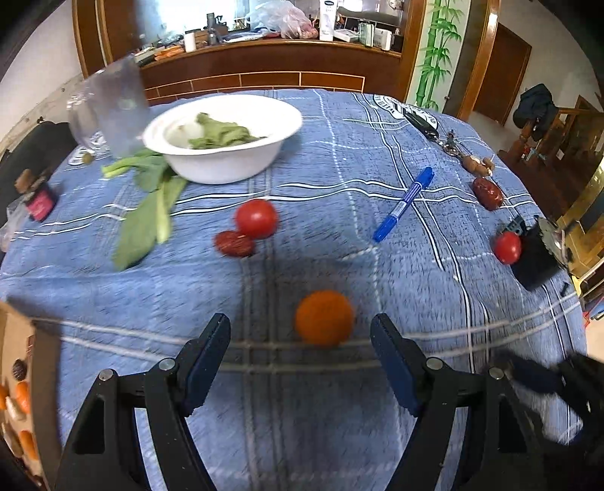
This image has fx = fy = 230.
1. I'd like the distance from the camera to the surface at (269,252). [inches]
6 in
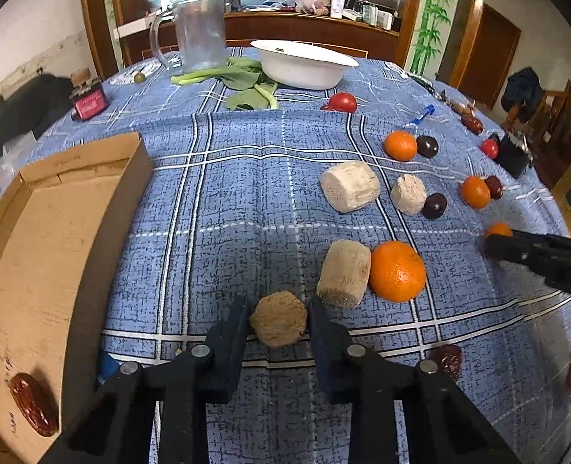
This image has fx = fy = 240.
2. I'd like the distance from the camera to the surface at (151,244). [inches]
6 in
